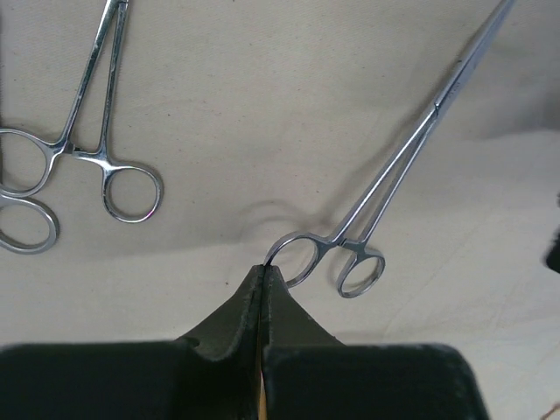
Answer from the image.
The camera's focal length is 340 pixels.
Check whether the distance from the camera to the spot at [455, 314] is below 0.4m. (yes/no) yes
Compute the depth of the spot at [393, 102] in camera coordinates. approx. 0.143m
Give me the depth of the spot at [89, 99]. approx. 0.126m
